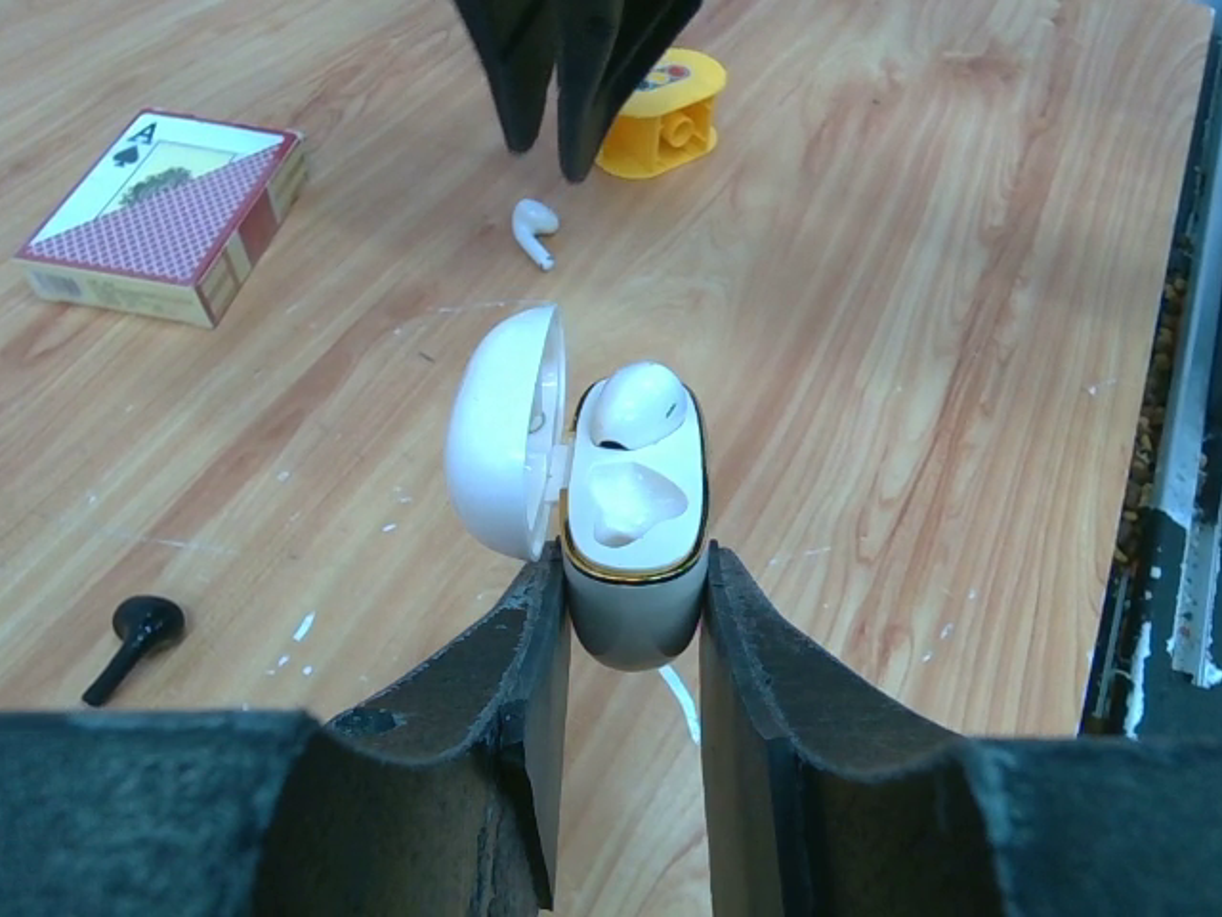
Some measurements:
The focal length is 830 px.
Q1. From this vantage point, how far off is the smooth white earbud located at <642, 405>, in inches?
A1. around 5.3 in

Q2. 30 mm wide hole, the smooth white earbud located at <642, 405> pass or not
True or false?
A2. true

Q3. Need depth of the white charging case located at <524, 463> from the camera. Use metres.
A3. around 0.112 m

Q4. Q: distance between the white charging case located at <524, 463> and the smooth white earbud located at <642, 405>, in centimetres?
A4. around 2.9 cm

